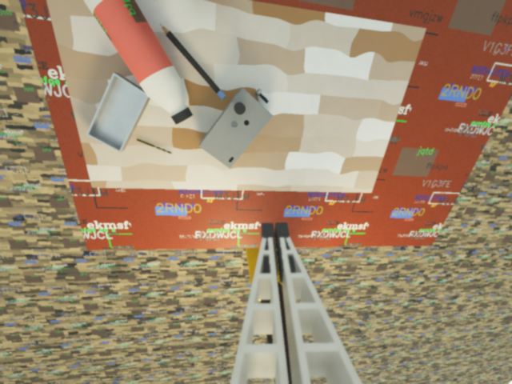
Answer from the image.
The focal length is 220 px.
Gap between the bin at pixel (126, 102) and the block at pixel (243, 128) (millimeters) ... 95 millimetres
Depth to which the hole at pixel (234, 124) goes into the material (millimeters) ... 5 millimetres
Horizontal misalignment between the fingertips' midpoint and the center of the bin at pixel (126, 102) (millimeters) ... 183 millimetres
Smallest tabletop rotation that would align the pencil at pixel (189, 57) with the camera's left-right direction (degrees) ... 49 degrees
